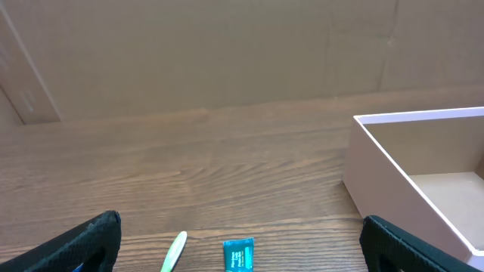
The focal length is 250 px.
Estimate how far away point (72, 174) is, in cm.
41.8
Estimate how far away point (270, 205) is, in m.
0.322
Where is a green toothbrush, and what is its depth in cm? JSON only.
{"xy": [177, 246], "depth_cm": 27.0}
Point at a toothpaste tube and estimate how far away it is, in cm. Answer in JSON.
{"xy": [237, 248], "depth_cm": 26.2}
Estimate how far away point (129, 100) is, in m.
0.594
